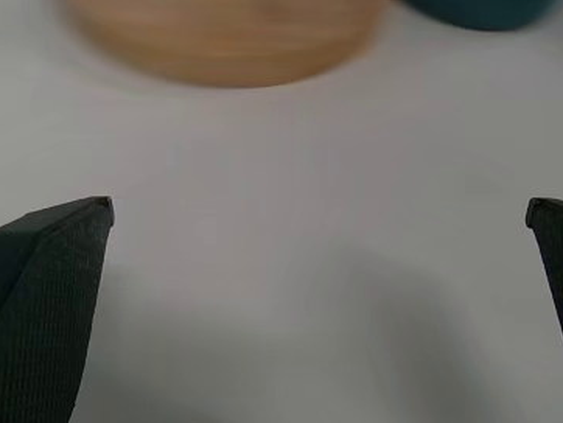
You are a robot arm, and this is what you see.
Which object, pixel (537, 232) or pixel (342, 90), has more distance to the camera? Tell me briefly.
Between pixel (537, 232) and pixel (342, 90), the greater distance from the camera belongs to pixel (342, 90).

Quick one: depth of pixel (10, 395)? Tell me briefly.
The camera is separated from pixel (10, 395) by 6.6 centimeters.

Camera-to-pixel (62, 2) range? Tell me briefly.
Pixel (62, 2) has a depth from the camera of 22.9 centimeters.

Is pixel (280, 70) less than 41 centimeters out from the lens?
yes

